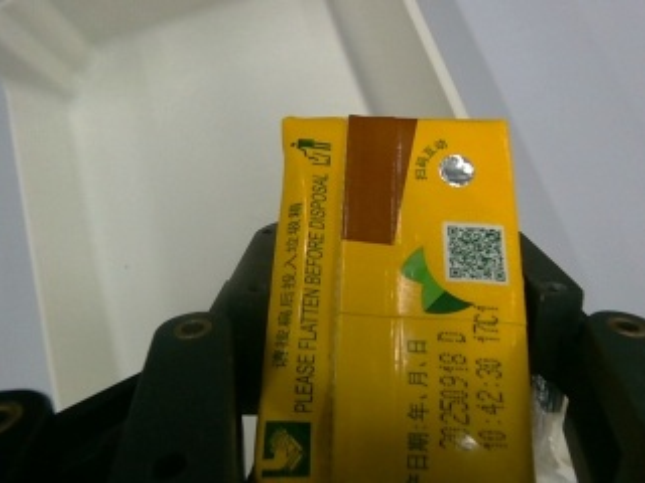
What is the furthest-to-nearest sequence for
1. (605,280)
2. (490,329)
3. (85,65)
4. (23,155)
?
(85,65), (23,155), (605,280), (490,329)

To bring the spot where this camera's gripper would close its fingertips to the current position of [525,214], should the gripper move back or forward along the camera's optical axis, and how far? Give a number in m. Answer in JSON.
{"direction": "forward", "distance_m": 0.115}

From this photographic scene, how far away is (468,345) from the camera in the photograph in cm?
7.2

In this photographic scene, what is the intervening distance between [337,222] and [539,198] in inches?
7.32

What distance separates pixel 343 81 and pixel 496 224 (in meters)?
0.20

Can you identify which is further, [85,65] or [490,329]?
[85,65]

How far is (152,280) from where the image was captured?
0.24m

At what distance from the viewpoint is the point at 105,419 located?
6.9 centimetres

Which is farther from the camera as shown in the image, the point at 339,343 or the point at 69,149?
the point at 69,149

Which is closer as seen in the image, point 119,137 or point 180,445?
point 180,445

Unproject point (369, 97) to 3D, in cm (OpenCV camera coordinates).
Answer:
(2.8, -8.4, 25.3)

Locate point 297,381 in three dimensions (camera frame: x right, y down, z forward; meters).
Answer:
(-0.004, 0.023, 0.074)

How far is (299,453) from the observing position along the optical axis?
0.07 m

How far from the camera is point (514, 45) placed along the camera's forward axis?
0.823ft

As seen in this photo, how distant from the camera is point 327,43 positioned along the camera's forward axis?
26.6 centimetres

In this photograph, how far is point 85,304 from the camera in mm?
237

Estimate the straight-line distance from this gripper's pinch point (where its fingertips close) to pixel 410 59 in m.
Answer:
0.15

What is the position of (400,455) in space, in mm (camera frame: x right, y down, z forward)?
(12, 34, 67)

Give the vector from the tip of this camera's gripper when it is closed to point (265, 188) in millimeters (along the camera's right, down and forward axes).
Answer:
(-50, -36, 138)

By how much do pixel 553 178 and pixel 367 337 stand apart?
20.2 cm

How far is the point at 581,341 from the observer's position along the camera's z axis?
2.81 inches

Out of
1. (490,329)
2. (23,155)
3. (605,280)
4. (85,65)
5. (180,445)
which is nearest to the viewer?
(180,445)

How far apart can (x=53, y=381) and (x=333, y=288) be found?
19.1cm

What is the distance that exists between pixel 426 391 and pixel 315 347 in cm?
2.0

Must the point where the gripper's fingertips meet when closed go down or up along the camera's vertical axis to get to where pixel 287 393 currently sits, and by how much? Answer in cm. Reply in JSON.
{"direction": "down", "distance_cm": 1.9}

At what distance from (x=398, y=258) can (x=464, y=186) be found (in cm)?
1.9

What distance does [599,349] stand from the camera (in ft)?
0.21
